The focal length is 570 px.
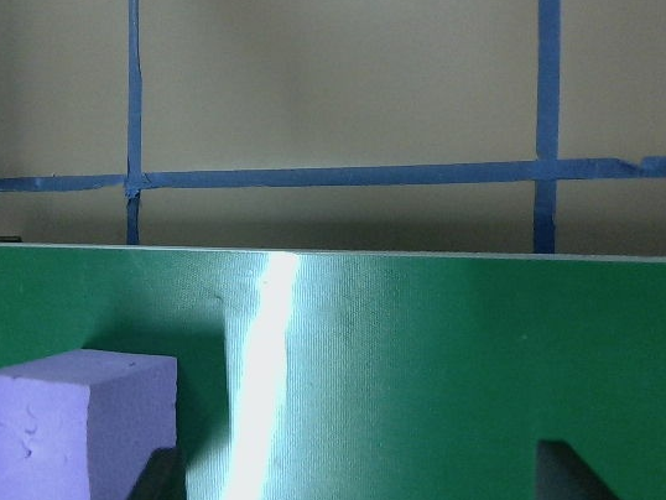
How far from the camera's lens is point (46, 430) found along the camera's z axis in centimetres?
23.5

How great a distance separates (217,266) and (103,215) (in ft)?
0.476

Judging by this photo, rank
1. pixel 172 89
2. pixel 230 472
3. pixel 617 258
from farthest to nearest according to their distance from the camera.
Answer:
pixel 172 89 > pixel 230 472 > pixel 617 258

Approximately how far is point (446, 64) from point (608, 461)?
198mm

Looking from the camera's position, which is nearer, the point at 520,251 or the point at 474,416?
the point at 474,416

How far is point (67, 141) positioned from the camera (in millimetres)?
377

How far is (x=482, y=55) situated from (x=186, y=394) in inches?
8.81

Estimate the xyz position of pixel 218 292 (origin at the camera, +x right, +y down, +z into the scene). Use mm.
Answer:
(-54, 20, 267)

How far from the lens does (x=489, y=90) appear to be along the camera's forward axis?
0.957 feet

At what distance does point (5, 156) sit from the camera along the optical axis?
395 millimetres

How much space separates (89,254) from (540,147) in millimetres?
231

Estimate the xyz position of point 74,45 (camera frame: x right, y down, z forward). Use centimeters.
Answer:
(-17.1, -13.5, 37.3)

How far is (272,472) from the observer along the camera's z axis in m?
0.261

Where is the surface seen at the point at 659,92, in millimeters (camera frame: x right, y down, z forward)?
(151, -73, 268)

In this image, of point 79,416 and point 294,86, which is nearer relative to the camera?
point 79,416

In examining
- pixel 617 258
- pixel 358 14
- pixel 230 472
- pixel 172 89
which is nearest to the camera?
pixel 617 258

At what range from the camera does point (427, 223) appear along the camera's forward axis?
304 mm

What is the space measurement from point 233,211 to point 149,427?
13.5cm

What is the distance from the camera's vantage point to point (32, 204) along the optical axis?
389mm

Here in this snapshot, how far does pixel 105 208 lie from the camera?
37.0 centimetres

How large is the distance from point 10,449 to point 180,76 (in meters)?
0.225

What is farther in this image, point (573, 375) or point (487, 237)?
point (487, 237)

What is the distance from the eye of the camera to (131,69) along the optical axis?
14.16 inches
